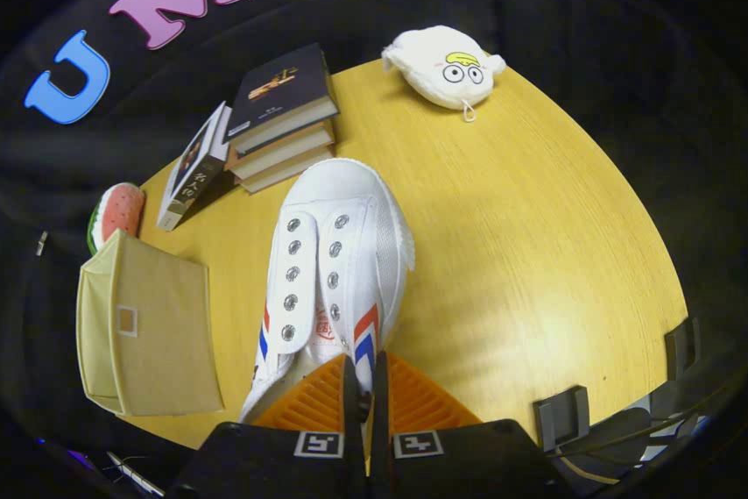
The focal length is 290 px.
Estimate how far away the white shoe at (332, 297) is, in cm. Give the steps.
Real size ≈ 7.2 cm
Edges: (267, 285), (397, 309)
Apparent size = sqrt((397 - 267)^2 + (309 - 285)^2) = 132 px
Depth = focal length * real size / apparent size = 290 * 7.2 / 132 = 15.8 cm
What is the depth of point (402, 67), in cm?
35.2
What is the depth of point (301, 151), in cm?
39.8
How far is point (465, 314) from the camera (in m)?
0.283
